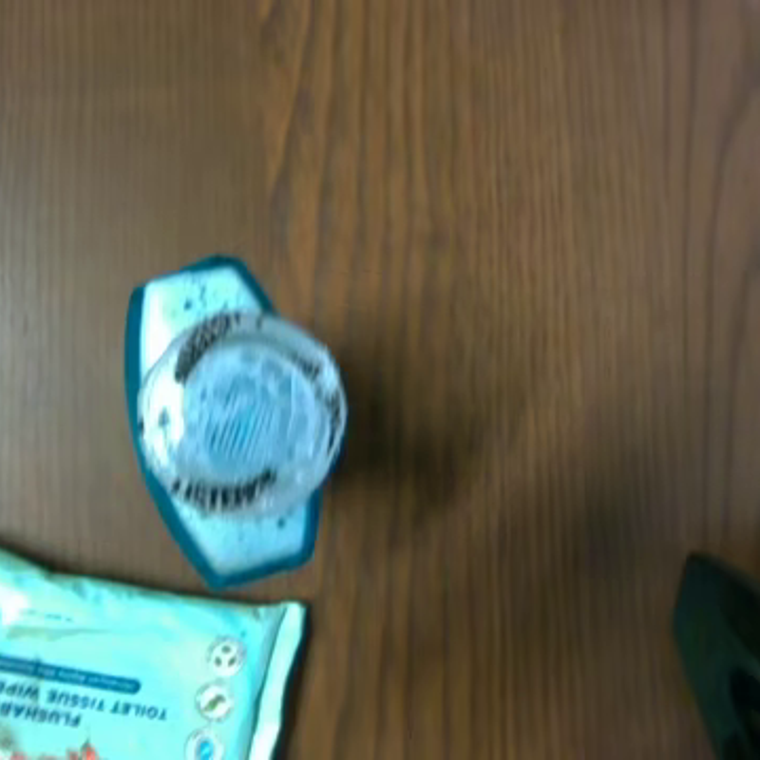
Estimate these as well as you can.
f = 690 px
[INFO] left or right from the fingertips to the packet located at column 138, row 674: left
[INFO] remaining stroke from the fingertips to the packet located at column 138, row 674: 4.0 inches
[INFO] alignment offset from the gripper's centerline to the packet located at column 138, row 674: 2.4 inches left, 4.8 inches down
